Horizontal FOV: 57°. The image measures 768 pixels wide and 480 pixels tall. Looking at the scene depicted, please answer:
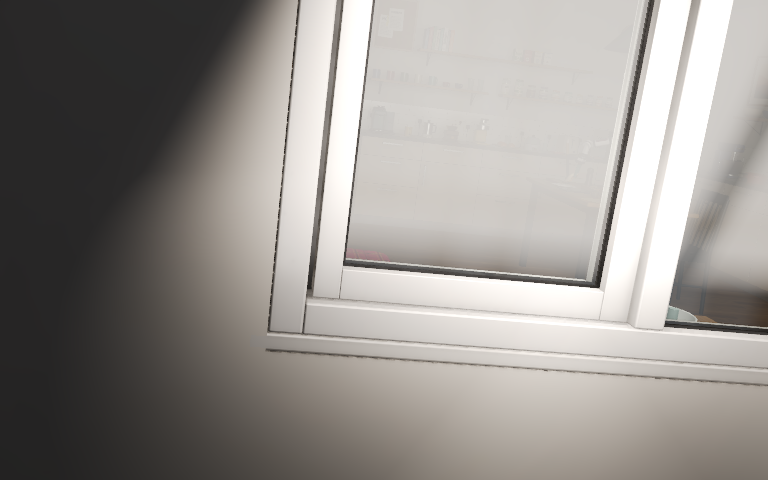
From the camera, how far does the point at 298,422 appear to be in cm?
107.0

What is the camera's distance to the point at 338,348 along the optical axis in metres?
1.05

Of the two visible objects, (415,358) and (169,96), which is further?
(415,358)

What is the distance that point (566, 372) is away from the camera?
1.11 metres

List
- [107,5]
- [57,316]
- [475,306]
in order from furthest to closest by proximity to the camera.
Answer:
1. [475,306]
2. [57,316]
3. [107,5]

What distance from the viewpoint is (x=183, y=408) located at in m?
1.04

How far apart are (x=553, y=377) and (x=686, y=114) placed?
44.3 centimetres

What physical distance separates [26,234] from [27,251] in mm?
24

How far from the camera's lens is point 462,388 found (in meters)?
1.09

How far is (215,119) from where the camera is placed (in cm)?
95.9

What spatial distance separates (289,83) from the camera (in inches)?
37.82

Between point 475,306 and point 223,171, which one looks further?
point 475,306

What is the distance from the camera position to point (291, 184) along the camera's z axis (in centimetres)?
99.1

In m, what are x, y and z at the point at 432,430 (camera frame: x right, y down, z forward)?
(0.076, 0.297, 1.100)

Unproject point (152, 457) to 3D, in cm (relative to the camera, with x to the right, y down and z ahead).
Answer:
(-34.6, 32.5, 105.4)

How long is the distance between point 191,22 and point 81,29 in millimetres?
140

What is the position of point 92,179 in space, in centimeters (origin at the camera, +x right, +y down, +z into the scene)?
(-39.5, -8.2, 95.7)

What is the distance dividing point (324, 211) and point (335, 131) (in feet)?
0.38

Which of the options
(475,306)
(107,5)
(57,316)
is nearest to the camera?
(107,5)

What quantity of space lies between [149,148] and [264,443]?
0.47 meters

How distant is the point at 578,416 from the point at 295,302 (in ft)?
1.60

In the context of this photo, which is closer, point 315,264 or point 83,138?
point 83,138

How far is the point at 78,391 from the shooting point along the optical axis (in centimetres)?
101.9
